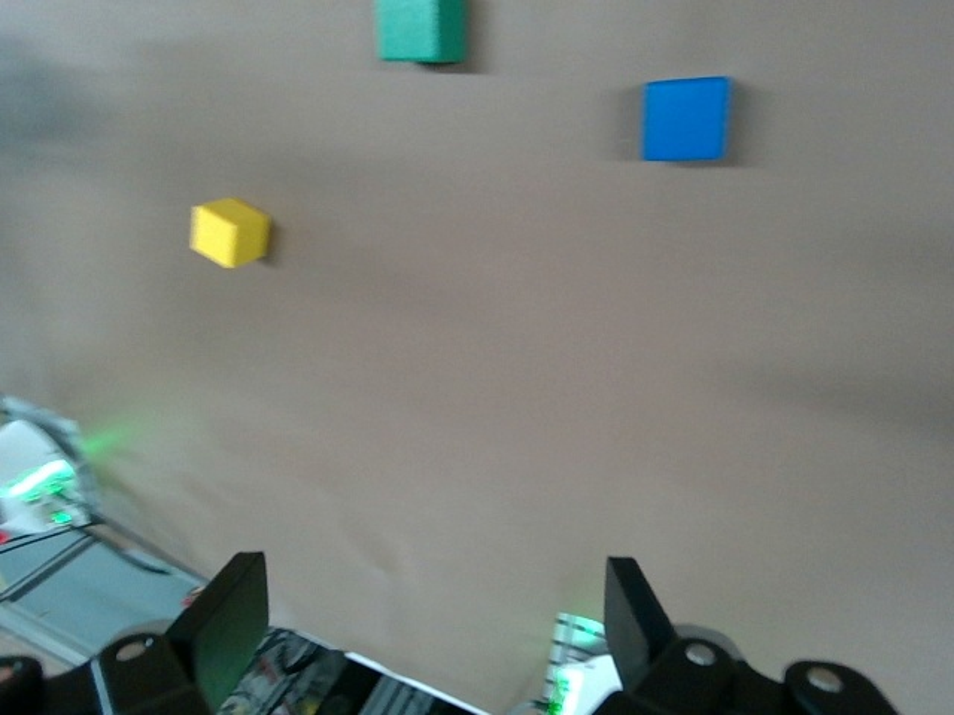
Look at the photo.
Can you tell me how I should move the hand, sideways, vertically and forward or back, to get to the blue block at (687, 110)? right by 146 mm, up by 195 mm and forward by 226 mm
